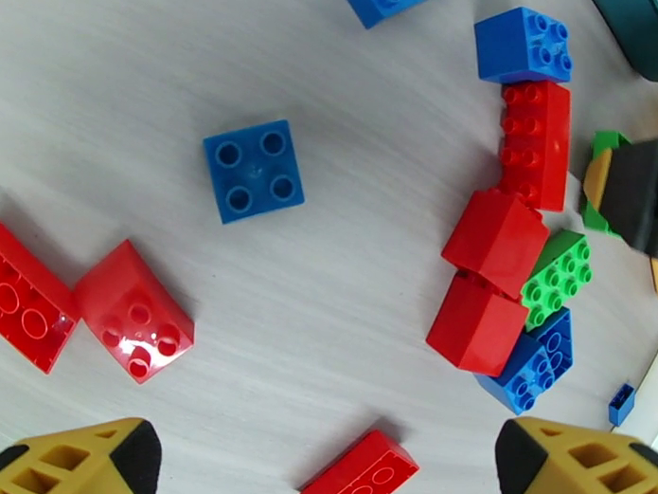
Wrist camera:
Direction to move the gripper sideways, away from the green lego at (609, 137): left.
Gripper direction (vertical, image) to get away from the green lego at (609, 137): down.
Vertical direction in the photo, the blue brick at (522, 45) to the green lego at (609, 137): down.
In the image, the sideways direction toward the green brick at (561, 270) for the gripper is right.
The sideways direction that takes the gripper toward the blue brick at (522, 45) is right.
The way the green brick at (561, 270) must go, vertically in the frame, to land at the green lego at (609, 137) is up.
